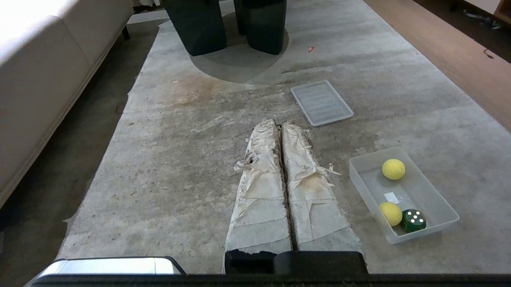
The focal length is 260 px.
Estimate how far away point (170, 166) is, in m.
0.97
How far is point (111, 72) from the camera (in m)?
1.53
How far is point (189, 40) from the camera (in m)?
1.46
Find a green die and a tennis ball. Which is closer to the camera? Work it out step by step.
Green die: pixel (412, 223), depth ~ 66.9 cm
Tennis ball: pixel (393, 168), depth ~ 78.7 cm
Comparison: 66.9 < 78.7
Answer: green die
